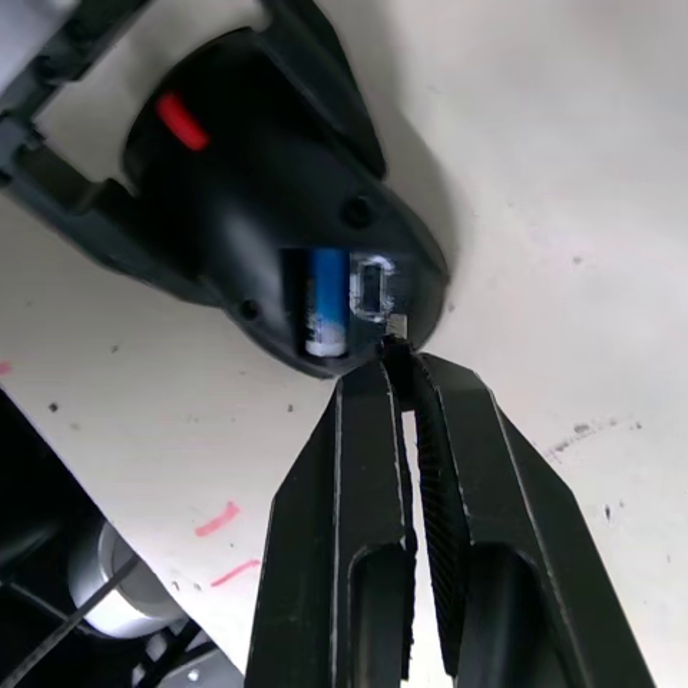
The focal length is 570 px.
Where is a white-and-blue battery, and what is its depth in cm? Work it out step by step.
Position in the image: (330, 264)
Edges: (326, 356), (329, 249)
Span in the image = sqrt((329 - 326)^2 + (356 - 249)^2) = 107 px
Real span: about 3.1 cm
Depth = focal length * real span / span in the image = 570 * 3.1 / 107 = 16.5 cm
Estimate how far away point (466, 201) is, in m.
0.17
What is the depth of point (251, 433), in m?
0.20
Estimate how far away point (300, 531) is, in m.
0.06
